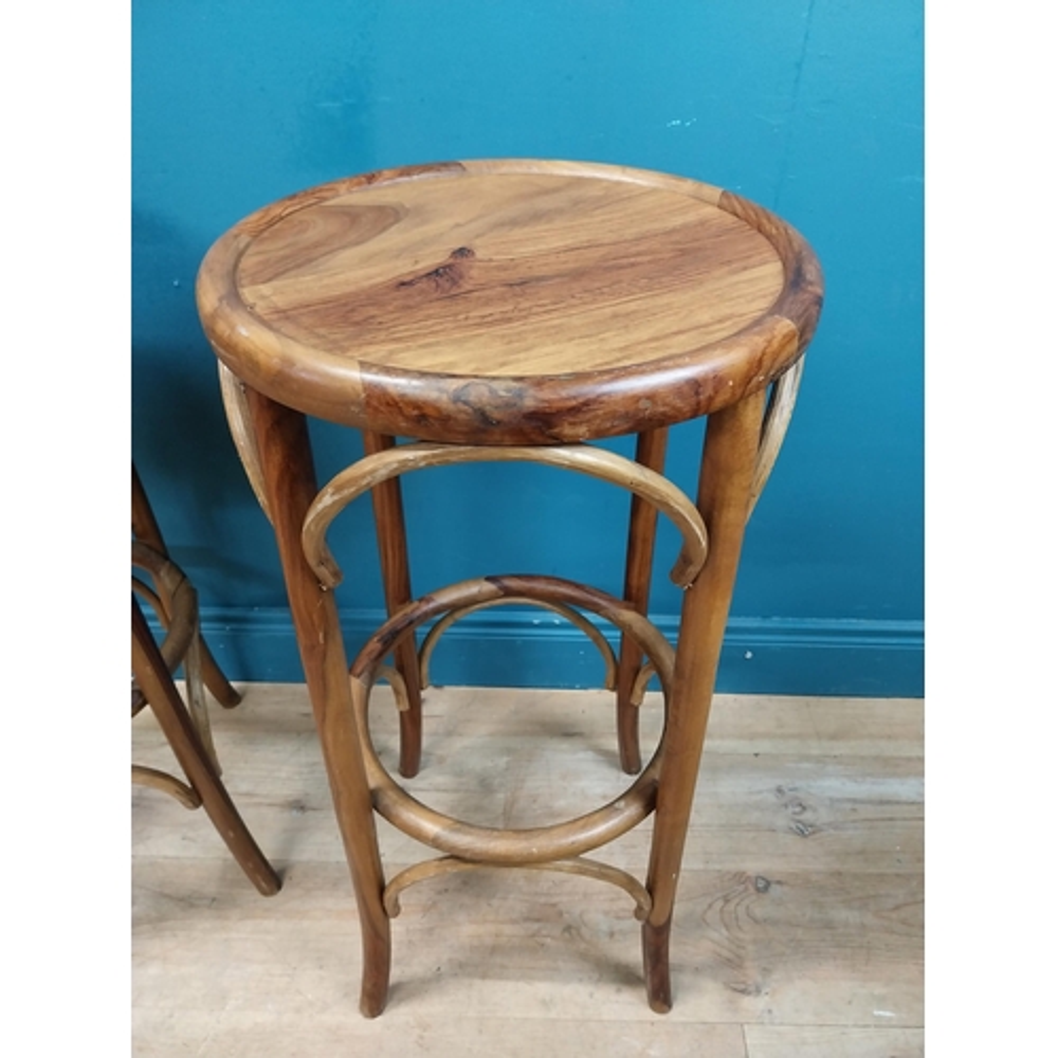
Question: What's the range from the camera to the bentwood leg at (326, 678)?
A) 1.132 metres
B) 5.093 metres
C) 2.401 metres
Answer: A

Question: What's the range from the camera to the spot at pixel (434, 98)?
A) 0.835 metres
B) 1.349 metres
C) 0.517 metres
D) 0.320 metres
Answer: B

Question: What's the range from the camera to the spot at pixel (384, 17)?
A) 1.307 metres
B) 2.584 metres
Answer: A

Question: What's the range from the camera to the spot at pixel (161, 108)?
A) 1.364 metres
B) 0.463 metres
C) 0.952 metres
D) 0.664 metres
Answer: A

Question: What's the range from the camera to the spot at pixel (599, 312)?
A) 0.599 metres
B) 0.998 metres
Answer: B

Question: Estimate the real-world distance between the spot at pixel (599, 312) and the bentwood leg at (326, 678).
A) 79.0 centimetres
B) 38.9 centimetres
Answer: B

